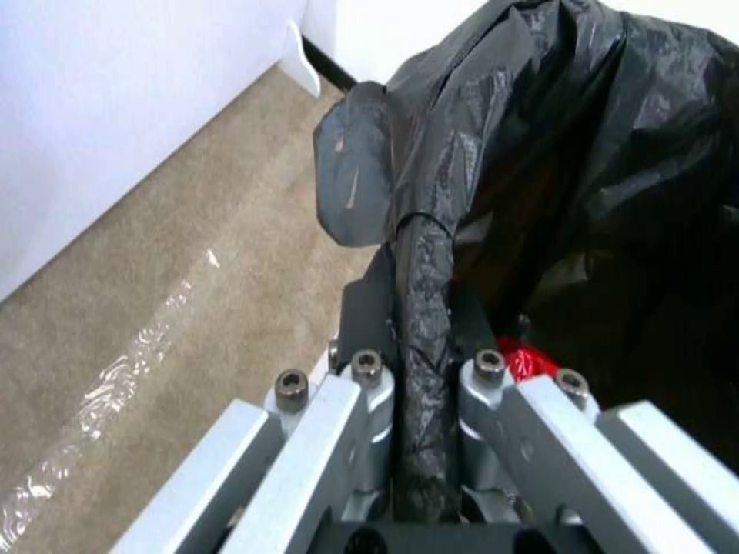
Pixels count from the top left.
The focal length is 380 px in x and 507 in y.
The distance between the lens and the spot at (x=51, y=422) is 47.4 cm.
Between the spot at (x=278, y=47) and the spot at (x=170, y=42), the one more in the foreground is the spot at (x=170, y=42).
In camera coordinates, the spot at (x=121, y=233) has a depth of 63.3 cm.
